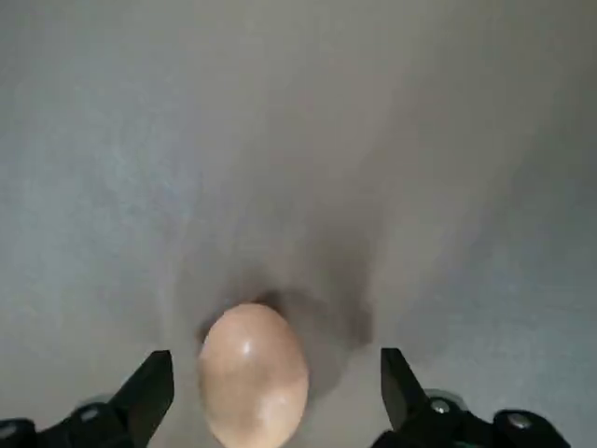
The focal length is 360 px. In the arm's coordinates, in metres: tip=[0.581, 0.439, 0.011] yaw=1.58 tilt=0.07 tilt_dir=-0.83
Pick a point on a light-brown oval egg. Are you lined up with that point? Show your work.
Light-brown oval egg: at (254, 373)
Going straight down, the gripper lands at: (279, 352)
Offset right in the picture ≈ -0.005 m
Offset up in the picture ≈ 0.009 m (measured in the arm's xy plane; from this camera angle, the point appears below the landing spot)
Picture right, in the arm's axes = (cos(yaw), sin(yaw)) = (cos(1.58), sin(1.58)) = (-0.009, 1.000)
Picture up, in the arm's axes = (-sin(yaw), cos(yaw)) = (-1.000, -0.009)
Move = offset right × picture right + offset up × picture up = -0.005 × (-0.009, 1.000) + 0.009 × (-1.000, -0.009) = (-0.009, -0.005) m
Goal = tip + move = (0.581, 0.439) + (-0.009, -0.005) = (0.572, 0.434) m
Distance to move = √((-0.009)² + (-0.005)²) = 0.010 m
Lined up (within 0.02 m)? 0.010 < 0.02, so yes
